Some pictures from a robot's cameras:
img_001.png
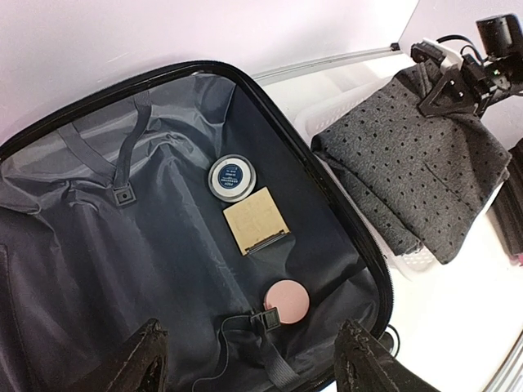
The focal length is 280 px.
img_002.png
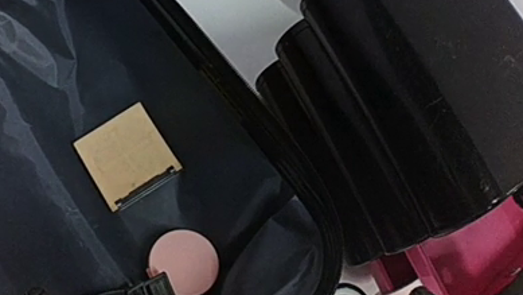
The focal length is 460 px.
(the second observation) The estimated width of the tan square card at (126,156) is 6.7 centimeters.
